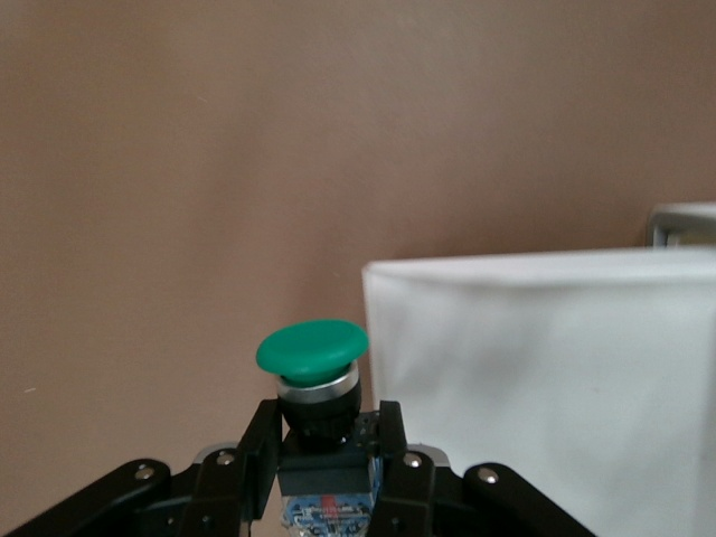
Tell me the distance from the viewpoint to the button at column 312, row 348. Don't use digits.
one hundred forty millimetres
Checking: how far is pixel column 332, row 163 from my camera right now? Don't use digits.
three hundred twenty-six millimetres
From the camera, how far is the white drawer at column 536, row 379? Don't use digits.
two hundred fifty-one millimetres
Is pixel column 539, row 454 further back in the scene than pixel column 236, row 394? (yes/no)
no
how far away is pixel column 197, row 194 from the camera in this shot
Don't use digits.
three hundred forty-six millimetres
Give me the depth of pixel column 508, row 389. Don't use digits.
two hundred fifty-five millimetres
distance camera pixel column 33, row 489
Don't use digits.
four hundred forty-five millimetres
